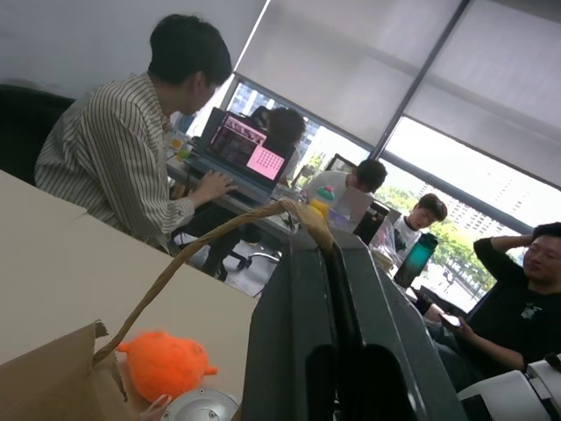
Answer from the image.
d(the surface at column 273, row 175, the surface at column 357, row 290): 146 centimetres
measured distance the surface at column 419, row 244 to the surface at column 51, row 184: 109 centimetres
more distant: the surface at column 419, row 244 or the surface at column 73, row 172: the surface at column 419, row 244
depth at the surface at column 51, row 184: 82 centimetres
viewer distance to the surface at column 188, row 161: 136 centimetres
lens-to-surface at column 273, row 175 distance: 151 centimetres
